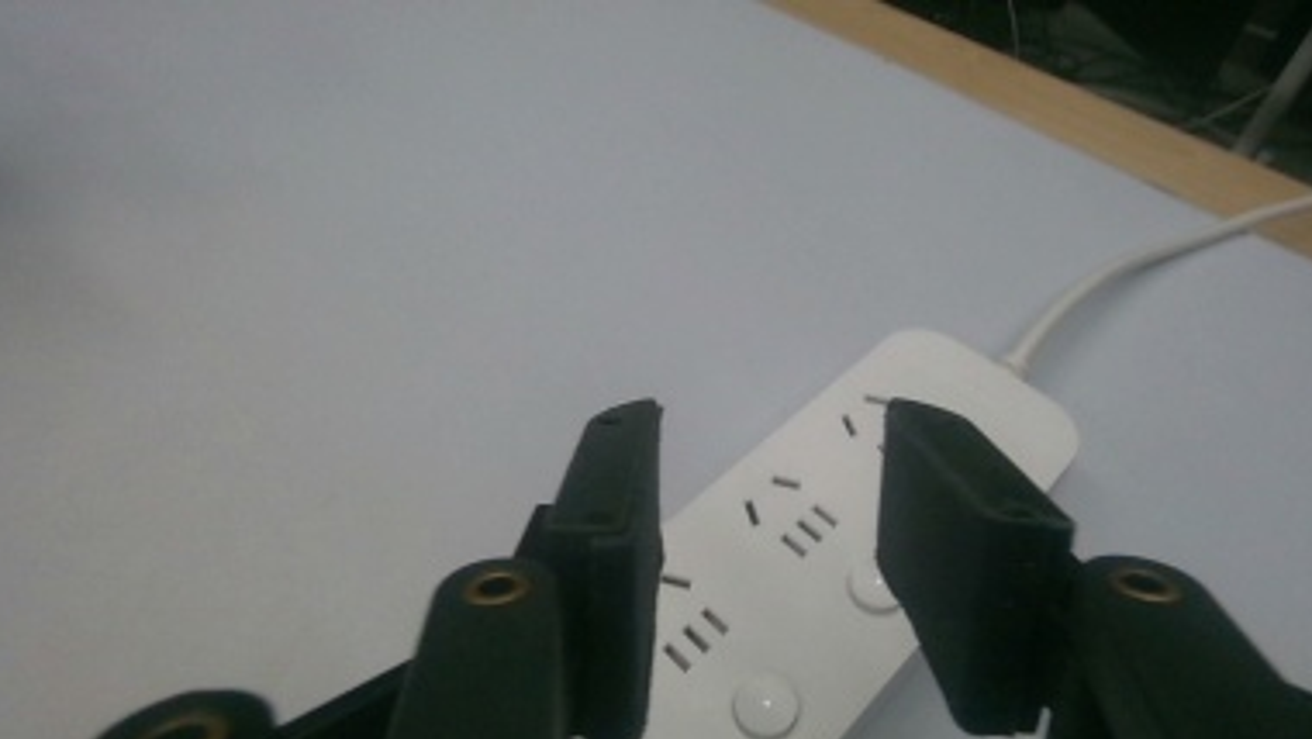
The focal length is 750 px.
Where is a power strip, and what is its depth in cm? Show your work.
Pixel: (785, 647)
Edge pixels: (688, 508), (893, 677)
Size in pixels = sqrt((893 - 688)**2 + (677 - 508)**2) = 266 px
Actual size ~ 6.5 cm
Depth = focal length * actual size / size in pixels = 750 * 6.5 / 266 = 18.3 cm
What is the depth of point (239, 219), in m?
0.317
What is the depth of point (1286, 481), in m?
0.247
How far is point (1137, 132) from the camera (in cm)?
39.3
